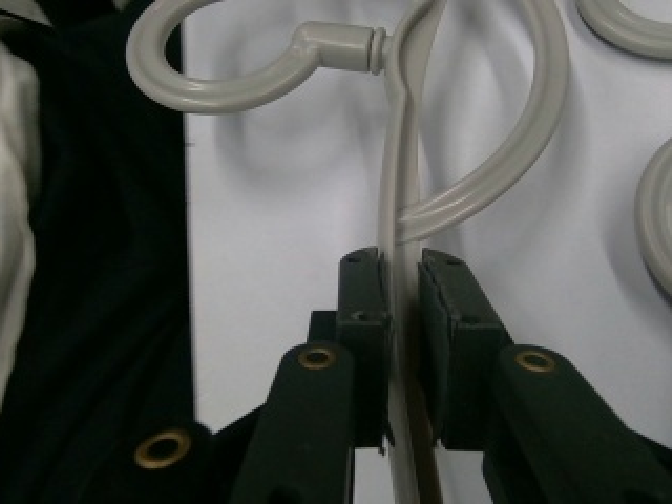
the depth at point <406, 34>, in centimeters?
12.5 cm.
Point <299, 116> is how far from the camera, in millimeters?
165 mm.
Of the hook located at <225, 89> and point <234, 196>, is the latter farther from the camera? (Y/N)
Y.
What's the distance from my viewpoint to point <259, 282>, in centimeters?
14.4 cm.
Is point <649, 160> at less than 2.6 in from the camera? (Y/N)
N.
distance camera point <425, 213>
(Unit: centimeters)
10.3 cm.
